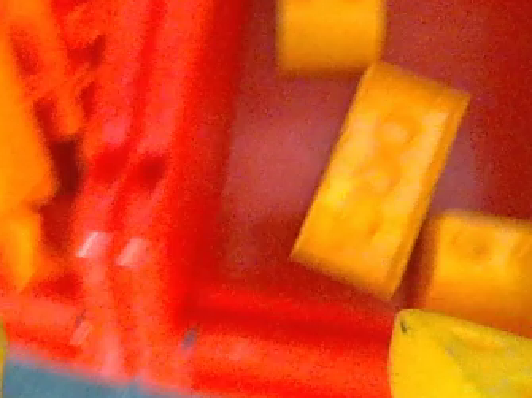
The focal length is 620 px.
Pushing the yellow lego at (x=485, y=270) rightward: does that bring it nearer the image centre?
no
To swap the small yellow plastic brick at (x=369, y=208) and the yellow lego at (x=485, y=270), which way should someone at the camera slide the yellow lego at (x=485, y=270), right or left?
left
